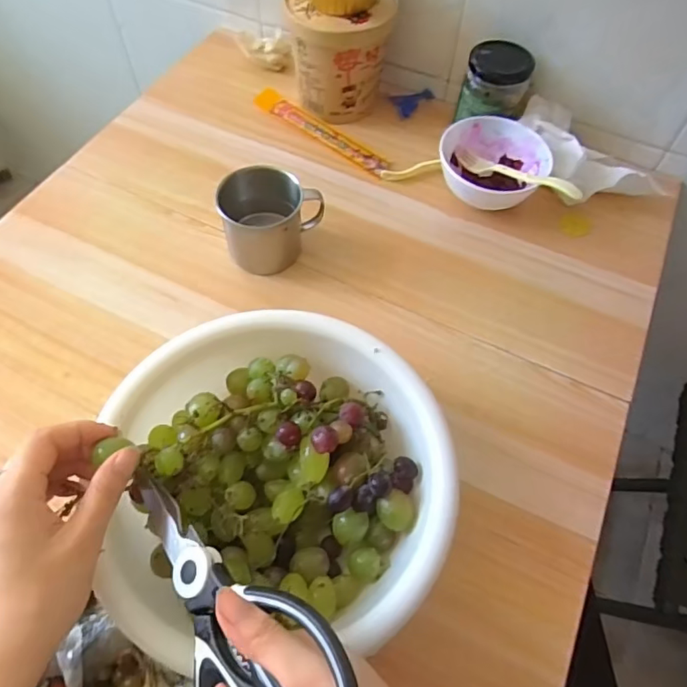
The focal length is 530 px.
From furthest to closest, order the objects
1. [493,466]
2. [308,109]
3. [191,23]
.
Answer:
1. [191,23]
2. [308,109]
3. [493,466]

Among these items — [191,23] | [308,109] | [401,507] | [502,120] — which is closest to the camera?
[401,507]

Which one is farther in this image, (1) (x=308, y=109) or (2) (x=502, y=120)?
(1) (x=308, y=109)

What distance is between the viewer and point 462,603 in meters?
0.365

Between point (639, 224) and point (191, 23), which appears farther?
point (191, 23)

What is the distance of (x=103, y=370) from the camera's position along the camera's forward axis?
443mm

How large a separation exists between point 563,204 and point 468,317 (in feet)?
0.573

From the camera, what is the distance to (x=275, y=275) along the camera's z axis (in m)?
0.503

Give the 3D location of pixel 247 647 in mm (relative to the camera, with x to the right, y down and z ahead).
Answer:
(-40, 128, 225)

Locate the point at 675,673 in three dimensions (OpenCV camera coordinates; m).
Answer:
(0.474, 0.471, 0.763)

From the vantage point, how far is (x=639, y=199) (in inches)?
20.93

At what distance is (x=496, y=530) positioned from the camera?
39.3cm

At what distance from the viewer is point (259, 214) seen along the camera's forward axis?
48.3cm

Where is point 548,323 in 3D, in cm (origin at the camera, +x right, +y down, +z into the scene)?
(18.5, -1.8, 48.1)

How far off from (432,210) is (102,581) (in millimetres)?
436

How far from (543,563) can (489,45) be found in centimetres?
47.8

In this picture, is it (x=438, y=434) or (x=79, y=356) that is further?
(x=79, y=356)

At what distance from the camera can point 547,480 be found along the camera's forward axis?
0.414 metres

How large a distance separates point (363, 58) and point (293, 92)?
12.3cm

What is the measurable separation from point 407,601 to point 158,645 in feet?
0.450

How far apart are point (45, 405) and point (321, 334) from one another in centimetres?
22.9

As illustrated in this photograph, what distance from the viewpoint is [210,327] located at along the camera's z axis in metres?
0.372

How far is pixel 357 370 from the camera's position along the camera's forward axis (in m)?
0.399
